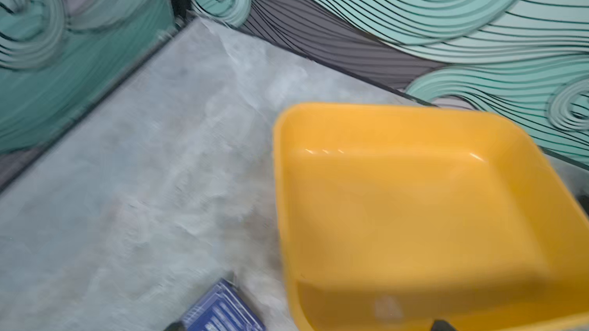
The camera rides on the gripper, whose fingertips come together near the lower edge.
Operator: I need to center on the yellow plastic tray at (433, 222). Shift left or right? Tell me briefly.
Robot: Right!
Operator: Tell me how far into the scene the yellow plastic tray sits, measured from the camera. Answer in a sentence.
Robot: The depth is 34.1 centimeters.
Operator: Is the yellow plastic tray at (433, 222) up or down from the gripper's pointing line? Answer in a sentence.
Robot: It's down in the gripper's frame.
